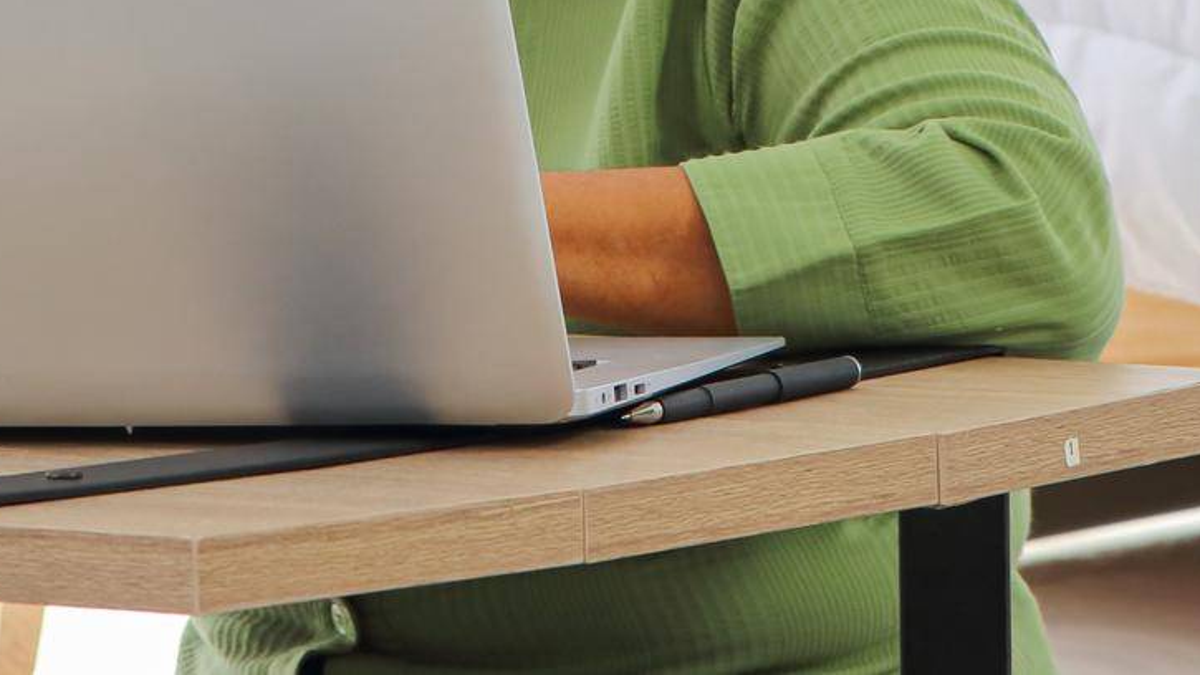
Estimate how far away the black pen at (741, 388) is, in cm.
343.1
